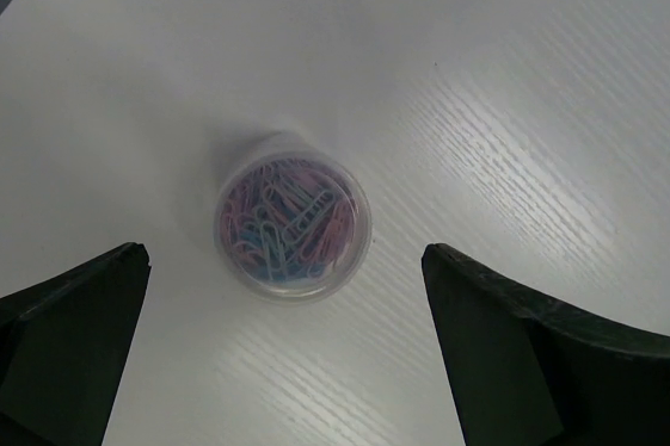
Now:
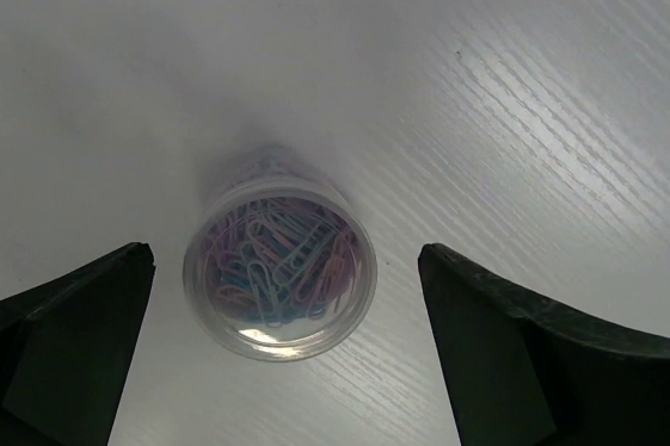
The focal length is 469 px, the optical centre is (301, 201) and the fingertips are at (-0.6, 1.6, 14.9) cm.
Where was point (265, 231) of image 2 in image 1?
[276, 197]
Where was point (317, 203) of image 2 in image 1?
[321, 174]
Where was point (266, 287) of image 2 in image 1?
[275, 245]
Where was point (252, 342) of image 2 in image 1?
[264, 288]
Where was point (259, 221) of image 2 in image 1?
[272, 187]
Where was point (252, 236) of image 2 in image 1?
[266, 200]
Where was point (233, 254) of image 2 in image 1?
[248, 216]
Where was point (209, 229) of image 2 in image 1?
[229, 193]
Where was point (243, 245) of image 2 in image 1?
[257, 208]
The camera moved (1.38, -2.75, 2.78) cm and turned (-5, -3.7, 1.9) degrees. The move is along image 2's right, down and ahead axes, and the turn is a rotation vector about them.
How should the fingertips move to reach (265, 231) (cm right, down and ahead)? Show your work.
Match in image 1: (276, 197)
Lens distortion: small
Without the rotation = (276, 197) rotated by (5, 3.7, -1.9) degrees = (305, 156)
Parallax in y = 156 - 231 = -75 px
Pixels from centre = 156 - 201 = -45 px
Depth = (focal length * move down - pixels from centre * move ahead) / parallax = (469 * (-2.75) - (-45) * 2.78) / (-75) = (-1289.75 - (-125.1)) / (-75) = -1164.65 / (-75) = 15.5 cm
Right of the camera = (x - centre x) * depth / focal length = (265 - 301) * 15.5 / 469 = -1.2 cm
Down from the camera = (y - centre y) * depth / focal length = (231 - 201) * 15.5 / 469 = 1.0 cm
Offset = (right, down, depth) - fingertips = (-1.2, 1.0, 15.5) - (-0.6, 1.6, 14.9) = (-0.6, -0.6, 0.6) cm
Between the fingers? maybe
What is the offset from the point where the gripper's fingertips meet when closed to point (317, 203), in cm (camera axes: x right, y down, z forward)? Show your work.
Match in image 1: (321, 174)
Lens distortion: small
Without the rotation = (321, 174) rotated by (5, 3.7, -1.9) degrees = (350, 131)
Parallax in y = 131 - 203 = -72 px
Pixels from centre = 131 - 201 = -70 px
Depth = (focal length * move down - pixels from centre * move ahead) / parallax = (469 * (-2.75) - (-70) * 2.78) / (-72) = (-1289.75 - (-194.6)) / (-72) = -1095.15 / (-72) = 15.2 cm
Right of the camera = (x - centre x) * depth / focal length = (317 - 301) * 15.2 / 469 = 0.5 cm
Down from the camera = (y - centre y) * depth / focal length = (203 - 201) * 15.2 / 469 = 0.1 cm
Offset = (right, down, depth) - fingertips = (0.5, 0.1, 15.2) - (-0.6, 1.6, 14.9) = (1.1, -1.5, 0.3) cm
Between the fingers? maybe
